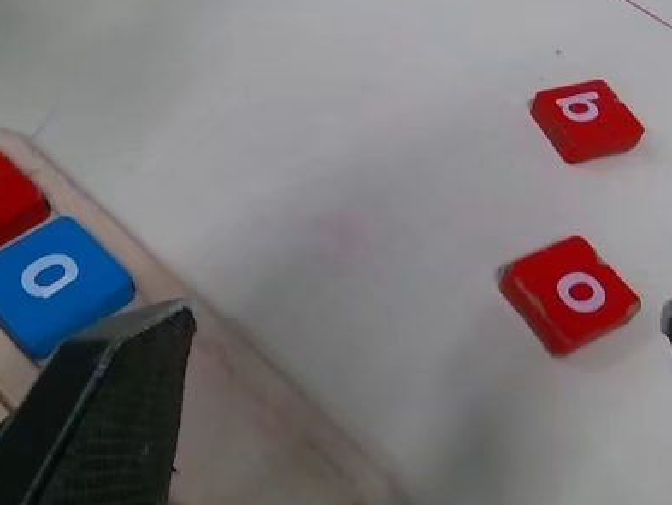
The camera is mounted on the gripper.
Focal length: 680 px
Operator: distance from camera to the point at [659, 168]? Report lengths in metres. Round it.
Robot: roughly 0.26 m
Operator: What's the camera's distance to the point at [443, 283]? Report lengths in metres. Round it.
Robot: roughly 0.21 m
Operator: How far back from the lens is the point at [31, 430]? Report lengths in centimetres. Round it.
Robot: roughly 6 cm
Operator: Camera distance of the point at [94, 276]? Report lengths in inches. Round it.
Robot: roughly 7 in
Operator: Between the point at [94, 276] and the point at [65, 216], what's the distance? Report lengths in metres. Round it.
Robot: roughly 0.03 m
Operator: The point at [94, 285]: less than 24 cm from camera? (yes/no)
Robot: yes
